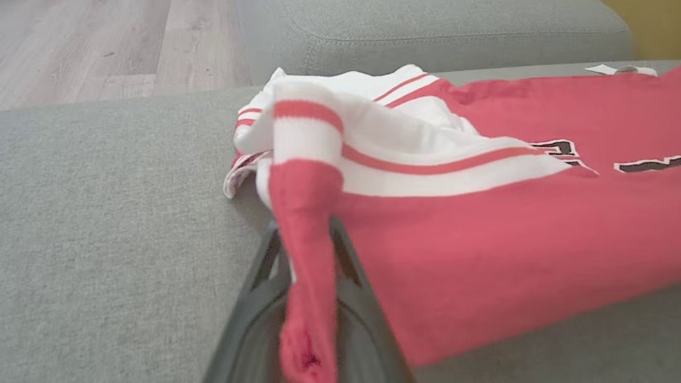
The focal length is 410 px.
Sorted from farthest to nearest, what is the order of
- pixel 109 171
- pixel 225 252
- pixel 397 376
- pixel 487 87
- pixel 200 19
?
pixel 200 19
pixel 487 87
pixel 109 171
pixel 225 252
pixel 397 376

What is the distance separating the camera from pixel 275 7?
619 mm

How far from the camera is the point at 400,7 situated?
1.843 feet

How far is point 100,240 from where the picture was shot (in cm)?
19.3

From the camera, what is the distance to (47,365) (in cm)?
14.6

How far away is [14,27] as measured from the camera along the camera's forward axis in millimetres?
1261

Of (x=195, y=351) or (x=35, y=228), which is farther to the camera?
(x=35, y=228)

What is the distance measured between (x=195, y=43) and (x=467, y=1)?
3.064 ft

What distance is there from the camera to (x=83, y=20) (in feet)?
4.378

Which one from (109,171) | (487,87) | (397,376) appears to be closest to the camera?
(397,376)

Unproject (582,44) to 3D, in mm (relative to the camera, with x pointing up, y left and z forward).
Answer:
(211, -347, 610)

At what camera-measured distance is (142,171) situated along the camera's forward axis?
236 mm

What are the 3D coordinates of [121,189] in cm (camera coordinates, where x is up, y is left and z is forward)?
(0.1, 12.5, 22.3)

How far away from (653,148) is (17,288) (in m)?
0.358

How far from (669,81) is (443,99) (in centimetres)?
20.8

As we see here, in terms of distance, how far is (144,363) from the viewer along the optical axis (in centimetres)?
15.0

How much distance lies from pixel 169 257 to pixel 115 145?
0.114m

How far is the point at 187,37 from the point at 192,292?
1.306 m

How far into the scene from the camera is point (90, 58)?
1.125 m

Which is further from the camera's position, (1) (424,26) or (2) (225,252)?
(1) (424,26)

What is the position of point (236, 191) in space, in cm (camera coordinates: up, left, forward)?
(0.0, 5.8, 22.5)

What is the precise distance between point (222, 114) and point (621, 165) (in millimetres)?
258

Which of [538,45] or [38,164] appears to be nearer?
[38,164]
